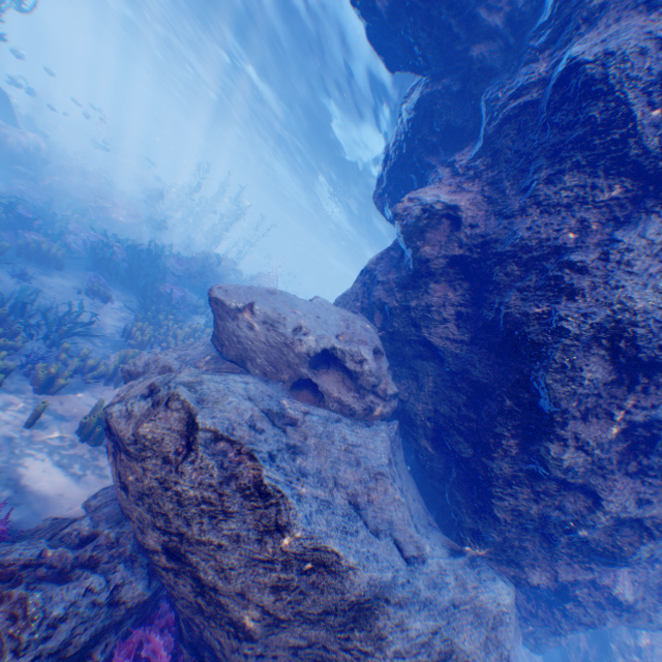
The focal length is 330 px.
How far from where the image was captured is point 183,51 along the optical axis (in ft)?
84.4

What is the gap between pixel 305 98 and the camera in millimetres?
17531

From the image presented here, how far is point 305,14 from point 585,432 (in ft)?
51.8

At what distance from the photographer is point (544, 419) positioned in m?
4.30

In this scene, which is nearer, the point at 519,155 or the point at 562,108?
the point at 562,108

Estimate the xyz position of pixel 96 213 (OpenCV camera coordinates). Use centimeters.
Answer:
(-1321, -662, 1866)

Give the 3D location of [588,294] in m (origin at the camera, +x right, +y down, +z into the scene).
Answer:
(3.04, -0.43, 3.91)

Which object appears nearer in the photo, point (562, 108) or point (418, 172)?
point (562, 108)

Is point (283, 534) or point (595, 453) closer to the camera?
point (283, 534)

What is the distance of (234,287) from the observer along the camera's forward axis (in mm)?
6746

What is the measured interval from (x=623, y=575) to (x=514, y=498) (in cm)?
342

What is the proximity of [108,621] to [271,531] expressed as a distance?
2001mm

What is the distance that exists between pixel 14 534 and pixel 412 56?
9.89 m

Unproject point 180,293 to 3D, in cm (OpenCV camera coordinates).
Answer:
(-551, -138, 1212)

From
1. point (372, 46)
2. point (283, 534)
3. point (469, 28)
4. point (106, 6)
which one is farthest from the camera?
point (106, 6)

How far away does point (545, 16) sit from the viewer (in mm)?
4926

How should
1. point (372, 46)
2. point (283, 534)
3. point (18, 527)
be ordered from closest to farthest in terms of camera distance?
point (283, 534) → point (18, 527) → point (372, 46)

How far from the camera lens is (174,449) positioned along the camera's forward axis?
4031 millimetres

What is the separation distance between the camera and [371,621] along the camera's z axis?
12.9ft

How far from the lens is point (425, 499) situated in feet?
24.1

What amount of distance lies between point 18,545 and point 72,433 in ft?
11.1

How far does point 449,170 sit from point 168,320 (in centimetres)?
985

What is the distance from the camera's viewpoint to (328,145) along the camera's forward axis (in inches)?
800
